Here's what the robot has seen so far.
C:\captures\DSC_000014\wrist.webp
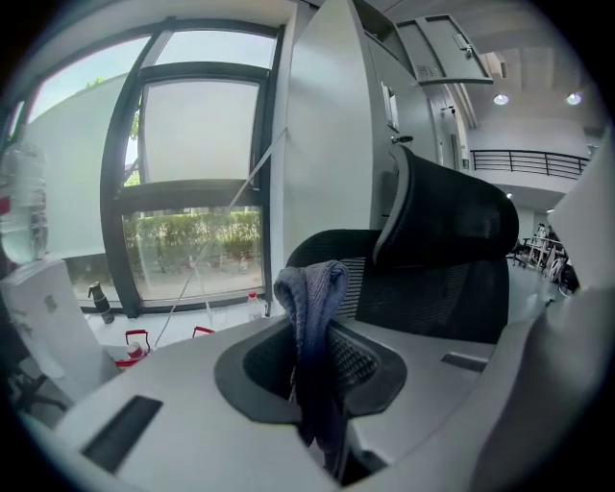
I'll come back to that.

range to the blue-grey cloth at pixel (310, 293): 9 centimeters
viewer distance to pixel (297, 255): 17 centimeters
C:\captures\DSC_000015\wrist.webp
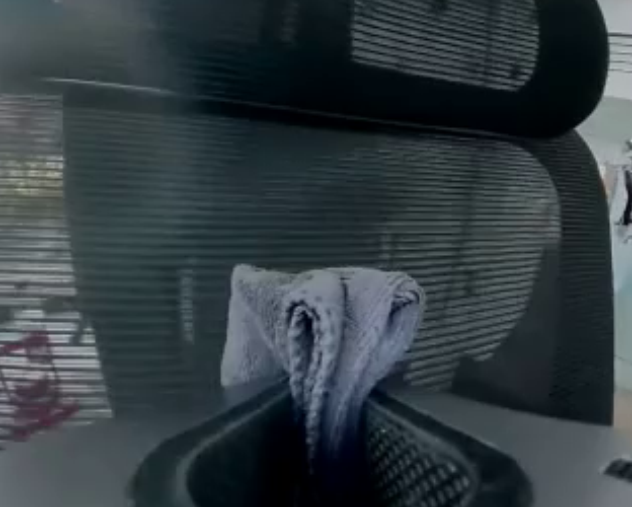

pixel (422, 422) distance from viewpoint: 7 centimeters
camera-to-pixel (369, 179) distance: 19 centimeters
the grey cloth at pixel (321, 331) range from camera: 9 centimeters
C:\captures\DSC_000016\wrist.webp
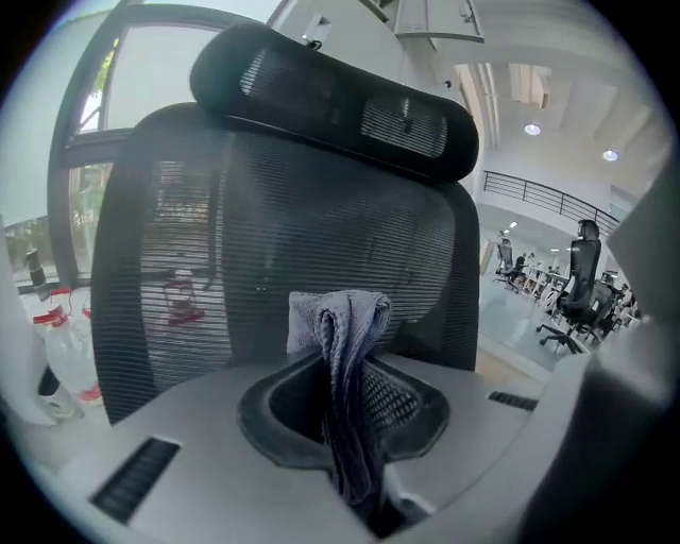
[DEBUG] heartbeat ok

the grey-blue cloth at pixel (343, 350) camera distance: 8 centimeters
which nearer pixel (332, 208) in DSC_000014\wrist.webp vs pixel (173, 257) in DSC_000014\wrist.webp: Pixel (332, 208) in DSC_000014\wrist.webp
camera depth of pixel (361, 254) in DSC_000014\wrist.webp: 18 centimeters
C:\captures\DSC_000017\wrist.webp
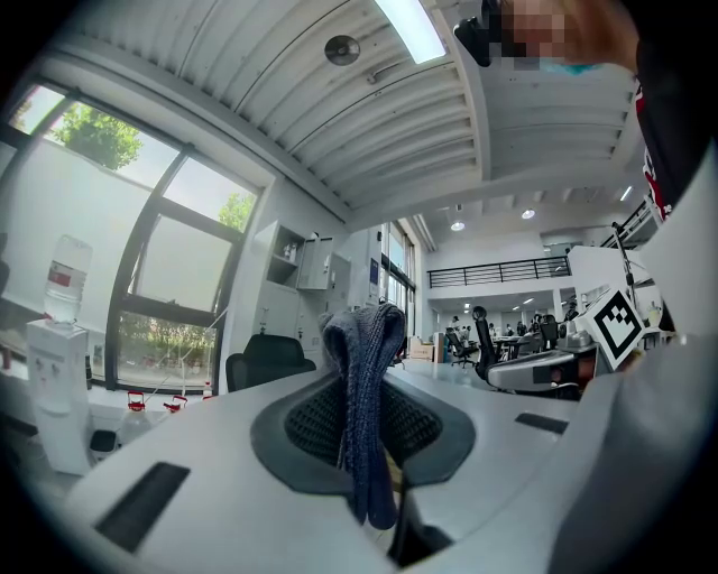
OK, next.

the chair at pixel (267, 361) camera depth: 89 centimeters
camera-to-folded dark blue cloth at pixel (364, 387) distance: 8 centimeters
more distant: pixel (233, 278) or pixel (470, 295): Pixel (470, 295)
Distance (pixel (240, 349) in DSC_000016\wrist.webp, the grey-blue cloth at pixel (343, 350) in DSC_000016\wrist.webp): 12 centimeters
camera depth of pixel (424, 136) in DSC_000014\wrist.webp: 27 centimeters
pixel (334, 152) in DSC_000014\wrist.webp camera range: 26 centimeters
